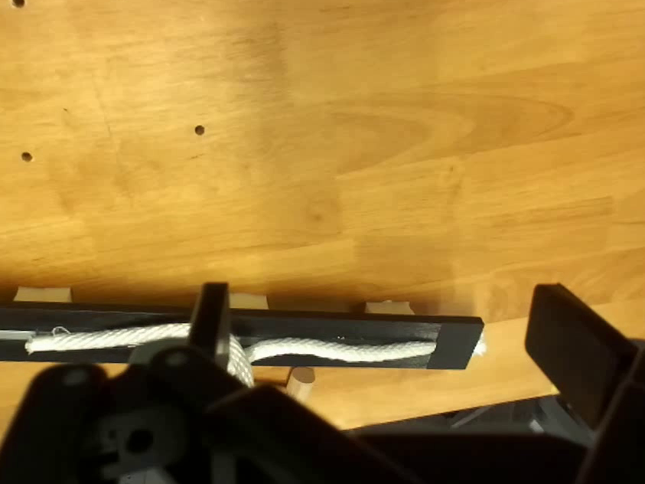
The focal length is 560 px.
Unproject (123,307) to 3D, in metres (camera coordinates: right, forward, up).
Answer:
(-0.197, 0.542, -0.065)

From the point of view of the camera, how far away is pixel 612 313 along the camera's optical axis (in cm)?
73.2

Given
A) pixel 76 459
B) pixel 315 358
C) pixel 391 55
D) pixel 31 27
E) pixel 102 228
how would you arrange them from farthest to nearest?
pixel 315 358 → pixel 102 228 → pixel 391 55 → pixel 31 27 → pixel 76 459

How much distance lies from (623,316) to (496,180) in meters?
0.29

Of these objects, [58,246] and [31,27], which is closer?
[31,27]

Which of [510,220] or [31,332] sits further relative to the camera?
[510,220]

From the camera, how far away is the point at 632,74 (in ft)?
1.84

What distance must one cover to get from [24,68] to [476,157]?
42.8 centimetres

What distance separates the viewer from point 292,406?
93 millimetres

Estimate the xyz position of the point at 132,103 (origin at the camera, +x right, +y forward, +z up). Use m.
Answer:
(-0.169, 0.489, 0.123)

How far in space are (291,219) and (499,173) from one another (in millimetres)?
219

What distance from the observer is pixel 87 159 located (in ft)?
1.67

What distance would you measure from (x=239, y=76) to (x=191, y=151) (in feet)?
0.27

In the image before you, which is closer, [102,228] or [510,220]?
[102,228]

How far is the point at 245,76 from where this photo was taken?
49.6 cm

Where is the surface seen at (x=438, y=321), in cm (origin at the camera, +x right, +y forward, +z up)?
(12.3, 61.3, -8.5)

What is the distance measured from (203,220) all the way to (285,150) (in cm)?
11.1

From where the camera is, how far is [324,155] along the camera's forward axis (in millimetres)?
549

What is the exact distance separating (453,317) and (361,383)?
0.17 metres

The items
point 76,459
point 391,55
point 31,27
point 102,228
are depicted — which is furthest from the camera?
point 102,228

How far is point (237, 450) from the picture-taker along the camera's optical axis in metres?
0.09

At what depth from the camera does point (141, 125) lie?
0.50 m

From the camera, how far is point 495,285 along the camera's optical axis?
675mm
